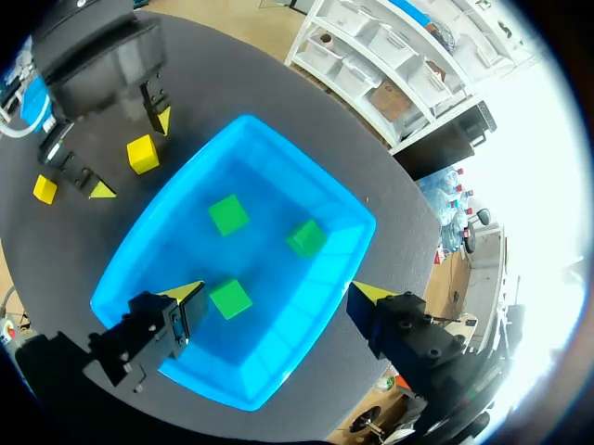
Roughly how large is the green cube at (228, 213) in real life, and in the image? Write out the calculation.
Physical span ≈ 3.0 cm
Edges: (221, 201), (237, 229)
Span in the image = √((237 - 221)² + (229 - 201)²) = 32 px
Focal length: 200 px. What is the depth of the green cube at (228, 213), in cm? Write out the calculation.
Depth = focal length × physical span / span in the image = 200 × 3.0 / 32 = 18.8 cm
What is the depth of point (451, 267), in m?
1.52
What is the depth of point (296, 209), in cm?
22.6
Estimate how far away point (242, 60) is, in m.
0.26
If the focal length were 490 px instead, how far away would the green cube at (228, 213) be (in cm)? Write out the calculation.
Depth = focal length × physical span / span in the image = 490 × 3.0 / 32 = 45.9 cm
